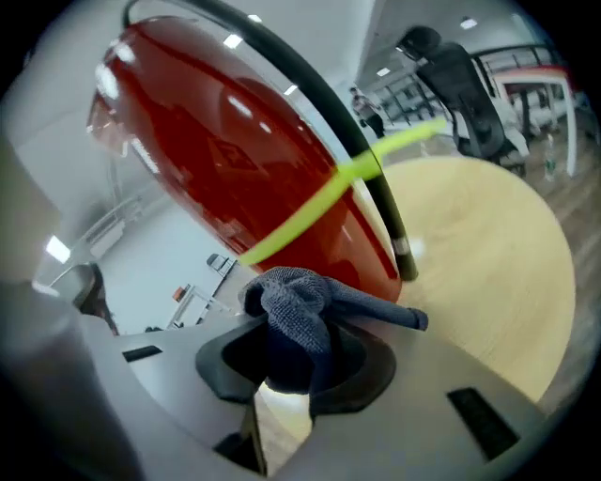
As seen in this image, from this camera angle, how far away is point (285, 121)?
0.076 metres

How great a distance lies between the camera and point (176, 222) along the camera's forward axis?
335.1 cm

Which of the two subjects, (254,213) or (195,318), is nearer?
(254,213)

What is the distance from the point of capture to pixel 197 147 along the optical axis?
7.1 centimetres

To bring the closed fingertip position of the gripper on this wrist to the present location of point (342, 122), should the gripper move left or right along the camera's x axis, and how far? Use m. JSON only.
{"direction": "right", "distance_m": 0.033}

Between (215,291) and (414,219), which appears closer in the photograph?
(414,219)

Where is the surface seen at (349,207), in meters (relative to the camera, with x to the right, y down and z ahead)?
(0.038, -0.023, 0.100)

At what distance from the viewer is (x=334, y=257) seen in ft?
0.342

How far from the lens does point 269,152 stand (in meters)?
0.077

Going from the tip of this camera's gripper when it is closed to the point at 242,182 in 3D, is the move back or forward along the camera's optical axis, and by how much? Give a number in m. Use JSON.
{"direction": "back", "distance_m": 0.024}

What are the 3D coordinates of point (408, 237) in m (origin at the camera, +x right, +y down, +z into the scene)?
(0.175, -0.002, 0.193)

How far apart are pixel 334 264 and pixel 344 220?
0.034m

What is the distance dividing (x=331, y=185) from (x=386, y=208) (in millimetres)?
50

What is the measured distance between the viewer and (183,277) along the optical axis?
308.7 cm

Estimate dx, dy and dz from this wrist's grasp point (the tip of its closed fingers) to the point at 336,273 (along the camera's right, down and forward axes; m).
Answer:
(0.037, -0.025, 0.001)

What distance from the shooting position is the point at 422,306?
11.8 centimetres

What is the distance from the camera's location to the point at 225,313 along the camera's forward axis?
2.292 metres

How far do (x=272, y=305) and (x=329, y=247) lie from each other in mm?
55

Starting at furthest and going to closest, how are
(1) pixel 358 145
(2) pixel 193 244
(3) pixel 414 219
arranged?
(2) pixel 193 244, (3) pixel 414 219, (1) pixel 358 145

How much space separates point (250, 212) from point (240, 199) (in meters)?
0.011

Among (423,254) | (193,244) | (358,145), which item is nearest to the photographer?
(358,145)

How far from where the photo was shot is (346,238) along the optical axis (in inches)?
4.04

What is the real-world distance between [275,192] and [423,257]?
202 mm

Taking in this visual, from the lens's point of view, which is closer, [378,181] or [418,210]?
[378,181]

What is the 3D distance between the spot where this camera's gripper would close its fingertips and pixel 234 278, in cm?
376.0

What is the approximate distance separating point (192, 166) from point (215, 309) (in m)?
3.634

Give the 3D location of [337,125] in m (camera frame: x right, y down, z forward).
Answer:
(0.024, -0.068, 0.071)
